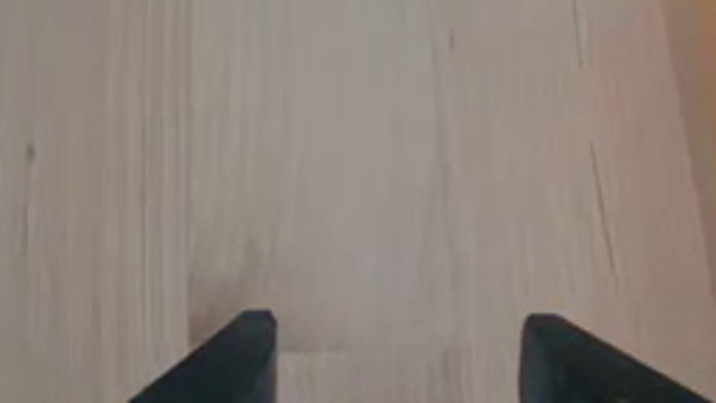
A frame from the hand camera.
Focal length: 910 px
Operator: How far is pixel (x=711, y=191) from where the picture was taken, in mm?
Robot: Roughly 171 mm.
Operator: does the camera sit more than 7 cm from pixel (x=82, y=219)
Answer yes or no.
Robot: Yes.
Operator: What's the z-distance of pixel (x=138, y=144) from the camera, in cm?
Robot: Roughly 17.1 cm.
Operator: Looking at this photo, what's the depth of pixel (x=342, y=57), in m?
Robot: Roughly 0.179 m.
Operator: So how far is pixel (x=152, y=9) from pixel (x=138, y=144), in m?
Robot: Roughly 0.029 m.
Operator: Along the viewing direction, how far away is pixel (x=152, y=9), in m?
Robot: Roughly 0.181 m.
